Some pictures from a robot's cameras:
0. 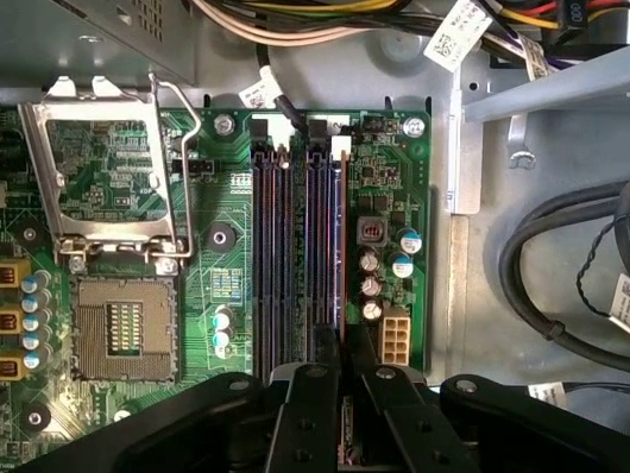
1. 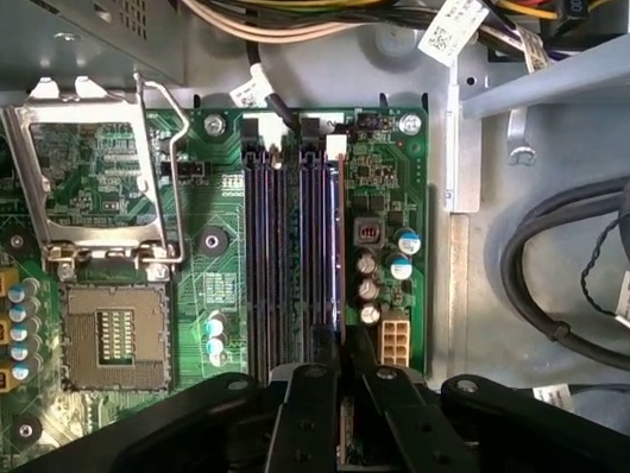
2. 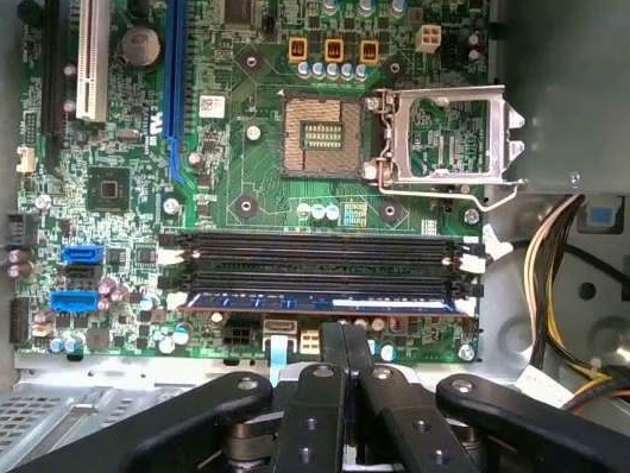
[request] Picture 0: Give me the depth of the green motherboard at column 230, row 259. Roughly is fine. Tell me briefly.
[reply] In camera coordinates, the green motherboard at column 230, row 259 has a depth of 18 centimeters.
